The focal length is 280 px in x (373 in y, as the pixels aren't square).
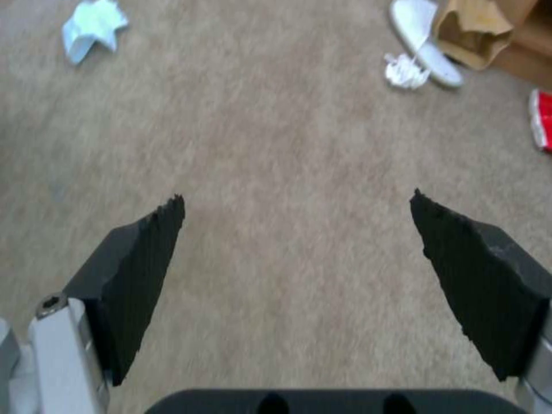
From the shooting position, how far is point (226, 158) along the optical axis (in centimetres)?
41.8

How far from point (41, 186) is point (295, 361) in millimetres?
351

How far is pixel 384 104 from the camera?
0.55m

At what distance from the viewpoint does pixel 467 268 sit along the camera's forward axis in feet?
0.31

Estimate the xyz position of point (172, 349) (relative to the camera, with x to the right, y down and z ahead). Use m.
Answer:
(-0.111, 0.113, 0.293)

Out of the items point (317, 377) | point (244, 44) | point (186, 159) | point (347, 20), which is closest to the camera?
point (317, 377)

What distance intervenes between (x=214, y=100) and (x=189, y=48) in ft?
0.38

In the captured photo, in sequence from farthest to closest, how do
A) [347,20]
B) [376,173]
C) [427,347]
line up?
1. [347,20]
2. [376,173]
3. [427,347]

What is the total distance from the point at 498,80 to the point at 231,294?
0.75 metres

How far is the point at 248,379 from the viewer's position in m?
0.29

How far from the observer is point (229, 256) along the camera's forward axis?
0.35 metres

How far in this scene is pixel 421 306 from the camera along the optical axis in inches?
14.48

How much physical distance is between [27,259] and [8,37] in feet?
1.06

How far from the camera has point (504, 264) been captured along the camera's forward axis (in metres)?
0.08

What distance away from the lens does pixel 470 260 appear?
9.4 cm

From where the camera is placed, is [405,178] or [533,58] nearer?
[405,178]

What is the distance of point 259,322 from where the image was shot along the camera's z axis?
0.32 metres

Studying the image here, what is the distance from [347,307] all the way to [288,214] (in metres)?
0.12

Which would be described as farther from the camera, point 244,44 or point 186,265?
point 244,44

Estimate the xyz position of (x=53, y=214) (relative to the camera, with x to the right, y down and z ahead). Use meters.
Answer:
(-0.271, 0.006, 0.333)

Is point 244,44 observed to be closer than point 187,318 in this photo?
No

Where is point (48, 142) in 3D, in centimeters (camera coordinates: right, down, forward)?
(-31.2, -6.6, 37.5)

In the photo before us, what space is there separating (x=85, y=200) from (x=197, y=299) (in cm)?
17.5
